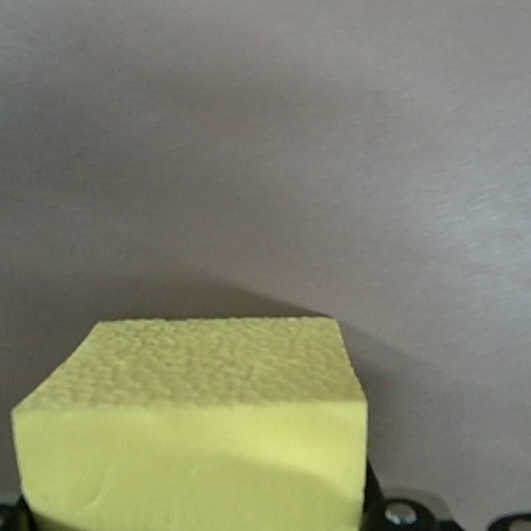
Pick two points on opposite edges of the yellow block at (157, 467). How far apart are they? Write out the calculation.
Actual size ≈ 5.5 cm
Endpoints: (20, 467), (363, 467)
Size in the image = 363 - 20 = 343 px
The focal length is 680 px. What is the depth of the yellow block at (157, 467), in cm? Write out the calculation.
Depth = focal length * actual size / size in the image = 680 * 5.5 / 343 = 10.9 cm
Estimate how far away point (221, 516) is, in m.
0.11
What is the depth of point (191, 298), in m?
0.17
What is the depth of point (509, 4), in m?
0.17
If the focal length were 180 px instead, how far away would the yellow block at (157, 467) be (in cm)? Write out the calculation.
Depth = focal length * actual size / size in the image = 180 * 5.5 / 343 = 2.9 cm
